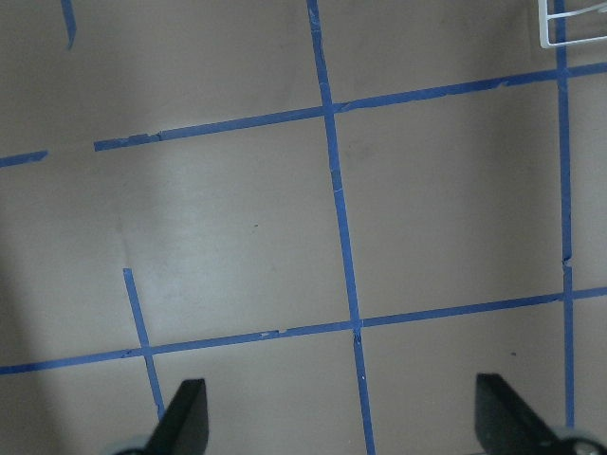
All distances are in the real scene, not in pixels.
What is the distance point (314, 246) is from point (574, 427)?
0.38m

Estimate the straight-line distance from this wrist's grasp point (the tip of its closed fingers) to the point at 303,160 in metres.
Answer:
0.33

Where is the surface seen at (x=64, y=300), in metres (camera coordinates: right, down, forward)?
(-0.276, 0.083, 0.506)

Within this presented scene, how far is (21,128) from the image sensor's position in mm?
466

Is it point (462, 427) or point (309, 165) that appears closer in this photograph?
point (309, 165)

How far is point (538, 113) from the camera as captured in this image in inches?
17.75

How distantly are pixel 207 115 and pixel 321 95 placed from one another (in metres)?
0.12

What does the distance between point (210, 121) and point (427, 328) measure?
331mm

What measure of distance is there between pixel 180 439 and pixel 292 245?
0.37 meters

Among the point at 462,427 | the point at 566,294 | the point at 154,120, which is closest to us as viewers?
the point at 154,120

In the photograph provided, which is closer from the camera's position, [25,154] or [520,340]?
[25,154]

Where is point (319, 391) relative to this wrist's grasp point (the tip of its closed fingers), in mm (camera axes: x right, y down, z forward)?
(4, 136, 363)

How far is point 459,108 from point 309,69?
0.16 meters

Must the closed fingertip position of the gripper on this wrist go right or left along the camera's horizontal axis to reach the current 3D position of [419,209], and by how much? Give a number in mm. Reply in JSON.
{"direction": "right", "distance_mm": 111}

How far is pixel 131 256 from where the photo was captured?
493 mm

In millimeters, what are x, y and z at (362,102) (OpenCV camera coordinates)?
(59, -128, 453)

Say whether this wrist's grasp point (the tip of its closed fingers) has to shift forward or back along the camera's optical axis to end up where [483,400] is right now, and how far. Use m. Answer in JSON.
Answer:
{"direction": "back", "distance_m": 0.022}

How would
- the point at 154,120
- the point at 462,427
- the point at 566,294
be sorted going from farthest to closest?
1. the point at 462,427
2. the point at 566,294
3. the point at 154,120

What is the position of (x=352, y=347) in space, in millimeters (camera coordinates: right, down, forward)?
(54, 139, 510)

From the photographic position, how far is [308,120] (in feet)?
1.50

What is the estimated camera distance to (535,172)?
0.46 m

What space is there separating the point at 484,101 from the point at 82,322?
19.89 inches

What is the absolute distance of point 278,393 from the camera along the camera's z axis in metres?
0.53

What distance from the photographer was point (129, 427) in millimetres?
540

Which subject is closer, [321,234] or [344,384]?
[321,234]

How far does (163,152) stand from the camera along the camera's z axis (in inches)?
18.43

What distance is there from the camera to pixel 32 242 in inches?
19.38
